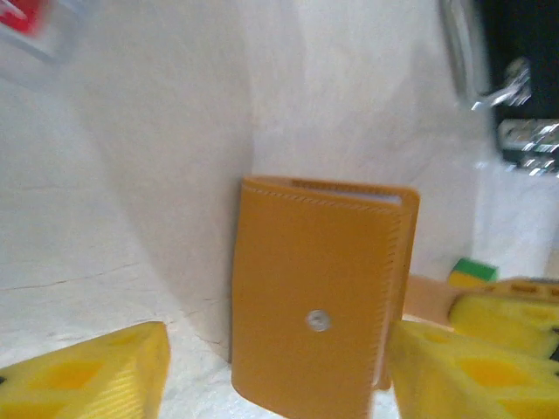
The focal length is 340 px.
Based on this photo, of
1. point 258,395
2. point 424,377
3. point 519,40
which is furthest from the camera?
point 519,40

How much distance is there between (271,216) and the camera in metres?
0.141

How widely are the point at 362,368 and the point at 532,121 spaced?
0.261m

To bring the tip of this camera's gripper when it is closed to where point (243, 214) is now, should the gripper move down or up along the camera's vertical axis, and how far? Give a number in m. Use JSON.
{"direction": "up", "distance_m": 0.034}

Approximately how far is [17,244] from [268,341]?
0.340 ft

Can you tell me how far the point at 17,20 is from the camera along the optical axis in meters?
0.096

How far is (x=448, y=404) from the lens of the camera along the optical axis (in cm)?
6.3

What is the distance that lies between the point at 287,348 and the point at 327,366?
0.060ft

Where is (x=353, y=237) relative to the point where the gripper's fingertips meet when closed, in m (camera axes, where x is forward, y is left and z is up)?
(0.034, -0.028, 0.025)

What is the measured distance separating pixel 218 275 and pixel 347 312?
63 mm

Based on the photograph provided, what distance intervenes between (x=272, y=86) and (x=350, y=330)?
11.2cm

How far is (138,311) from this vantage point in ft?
0.466

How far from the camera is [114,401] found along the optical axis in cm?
6.4

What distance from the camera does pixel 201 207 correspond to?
0.492ft

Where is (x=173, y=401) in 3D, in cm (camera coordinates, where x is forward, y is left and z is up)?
(16.1, 4.8, -9.1)

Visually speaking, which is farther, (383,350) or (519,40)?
(519,40)

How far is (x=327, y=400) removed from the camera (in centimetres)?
14.6

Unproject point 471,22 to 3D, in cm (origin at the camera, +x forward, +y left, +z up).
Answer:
(25.2, -14.6, 14.0)

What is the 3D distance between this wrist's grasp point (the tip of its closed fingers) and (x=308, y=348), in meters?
0.059

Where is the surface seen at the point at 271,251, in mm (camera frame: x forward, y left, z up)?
(144, 1, -17)

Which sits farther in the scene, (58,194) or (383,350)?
(383,350)

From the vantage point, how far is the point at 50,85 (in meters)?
0.108

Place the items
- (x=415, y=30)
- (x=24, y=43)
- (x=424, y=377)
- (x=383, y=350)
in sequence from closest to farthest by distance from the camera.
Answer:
(x=424, y=377)
(x=24, y=43)
(x=383, y=350)
(x=415, y=30)

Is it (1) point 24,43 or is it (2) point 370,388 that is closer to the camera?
(1) point 24,43

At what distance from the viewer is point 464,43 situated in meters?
0.236

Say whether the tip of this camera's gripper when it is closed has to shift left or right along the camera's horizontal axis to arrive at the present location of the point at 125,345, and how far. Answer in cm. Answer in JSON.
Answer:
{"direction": "left", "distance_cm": 3.4}

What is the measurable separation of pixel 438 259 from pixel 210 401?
0.745 ft
